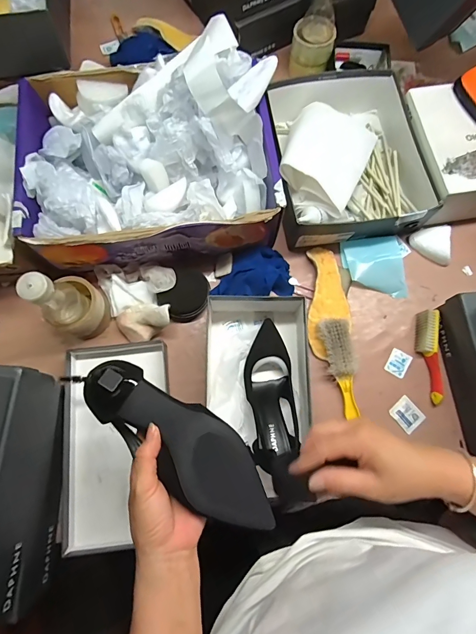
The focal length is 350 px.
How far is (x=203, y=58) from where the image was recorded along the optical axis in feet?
1.646

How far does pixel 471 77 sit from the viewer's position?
1.969 ft

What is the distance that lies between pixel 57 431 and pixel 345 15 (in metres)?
0.987

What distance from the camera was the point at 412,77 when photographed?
2.521 ft

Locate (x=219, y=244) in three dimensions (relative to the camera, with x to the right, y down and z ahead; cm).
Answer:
(-3.2, -12.5, 60.9)

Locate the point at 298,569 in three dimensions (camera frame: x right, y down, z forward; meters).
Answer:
(0.059, 0.246, 0.349)

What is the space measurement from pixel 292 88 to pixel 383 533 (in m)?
0.742

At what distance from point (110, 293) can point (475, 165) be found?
0.655 m

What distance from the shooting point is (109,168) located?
59.1 centimetres

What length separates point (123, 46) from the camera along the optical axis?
30.36 inches

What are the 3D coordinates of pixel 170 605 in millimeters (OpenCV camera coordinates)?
(-57, 243, 301)

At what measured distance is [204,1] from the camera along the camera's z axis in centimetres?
76.9

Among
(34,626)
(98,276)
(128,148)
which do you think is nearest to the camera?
(128,148)

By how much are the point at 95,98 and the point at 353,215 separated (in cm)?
51.0

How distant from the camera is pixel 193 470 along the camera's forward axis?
1.075 ft

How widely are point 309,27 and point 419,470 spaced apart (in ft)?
2.674

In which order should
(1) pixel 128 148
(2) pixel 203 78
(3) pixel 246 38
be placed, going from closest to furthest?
(2) pixel 203 78 → (1) pixel 128 148 → (3) pixel 246 38

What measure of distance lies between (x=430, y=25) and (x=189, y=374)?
2.434 ft

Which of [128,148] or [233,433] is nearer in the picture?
[233,433]

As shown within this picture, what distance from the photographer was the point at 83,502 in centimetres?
55.6

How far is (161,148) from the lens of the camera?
57.1cm

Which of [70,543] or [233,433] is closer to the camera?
[233,433]

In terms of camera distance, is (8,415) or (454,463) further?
(8,415)
